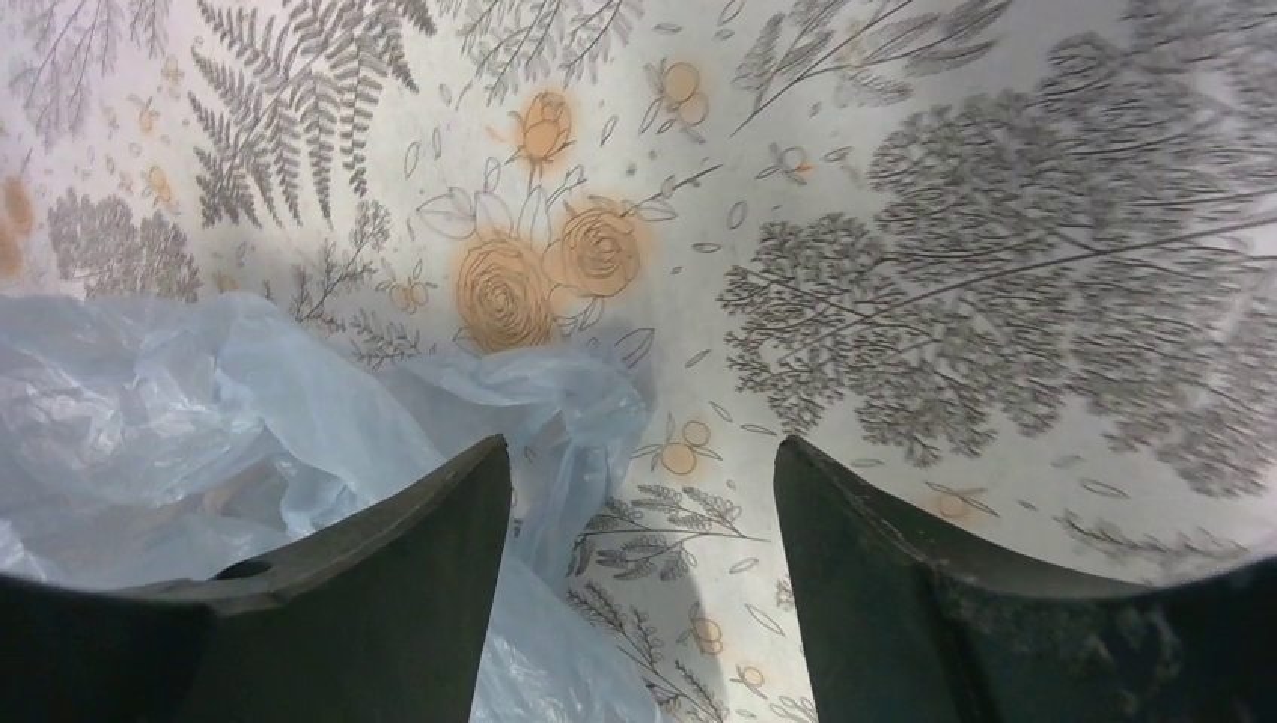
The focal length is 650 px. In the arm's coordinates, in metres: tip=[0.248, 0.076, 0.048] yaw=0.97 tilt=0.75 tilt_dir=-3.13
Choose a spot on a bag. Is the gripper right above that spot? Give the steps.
Bag: pixel (592, 427)
Spot straight below the gripper: (718, 393)
Gap right in the image ≈ -0.038 m
Gap up in the image ≈ -0.015 m
Image right, in the arm's axes = (cos(yaw), sin(yaw)) = (cos(0.97), sin(0.97)) = (0.565, 0.825)
Image up, in the arm's axes = (-sin(yaw), cos(yaw)) = (-0.825, 0.565)
Move = gap right * image right + gap up * image up = -0.038 * (0.565, 0.825) + (-0.015) * (-0.825, 0.565) = (-0.009, -0.040) m
Goal = tip + move = (0.248, 0.076) + (-0.009, -0.040) = (0.239, 0.036) m
Distance to move = sqrt((-0.009)^2 + (-0.040)^2) = 0.041 m
Lined up (within 0.02 m)? 0.041 >= 0.02, so no
